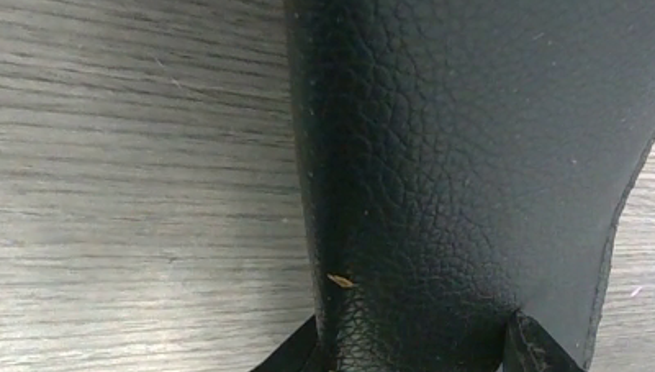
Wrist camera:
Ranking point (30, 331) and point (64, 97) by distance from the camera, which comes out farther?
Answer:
Point (30, 331) is the farther one.
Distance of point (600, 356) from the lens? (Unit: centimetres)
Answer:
26.4 centimeters, roughly.
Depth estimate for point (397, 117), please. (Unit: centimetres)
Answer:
Approximately 9.0 centimeters.
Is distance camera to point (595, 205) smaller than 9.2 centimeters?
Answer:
no
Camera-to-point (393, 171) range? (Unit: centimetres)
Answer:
9.4 centimeters or so.
